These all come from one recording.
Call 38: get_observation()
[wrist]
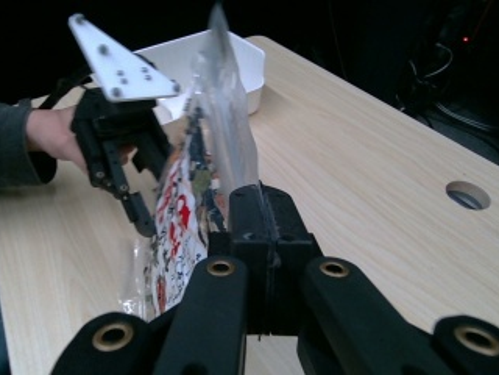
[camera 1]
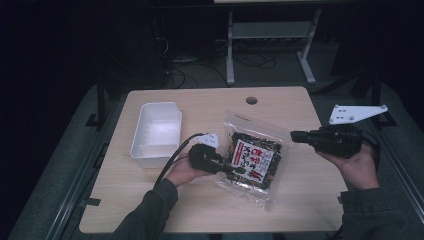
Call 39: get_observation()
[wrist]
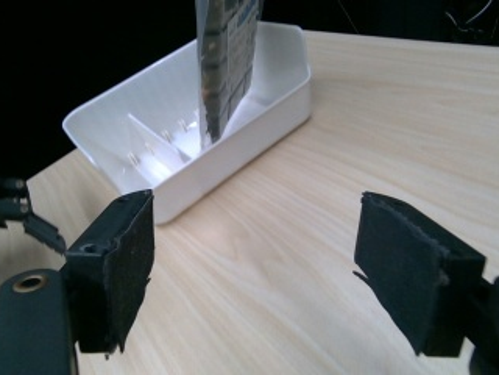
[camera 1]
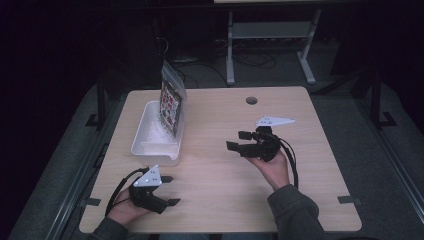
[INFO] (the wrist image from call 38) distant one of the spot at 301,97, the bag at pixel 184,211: The spot at 301,97
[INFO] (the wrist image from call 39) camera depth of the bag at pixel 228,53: 28.2 cm
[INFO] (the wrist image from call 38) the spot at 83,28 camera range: 24.9 cm
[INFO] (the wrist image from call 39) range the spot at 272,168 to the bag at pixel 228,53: 11.4 cm
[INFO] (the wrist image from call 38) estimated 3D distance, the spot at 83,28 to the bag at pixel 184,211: 18.3 cm
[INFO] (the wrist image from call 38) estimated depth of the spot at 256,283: 7.7 cm
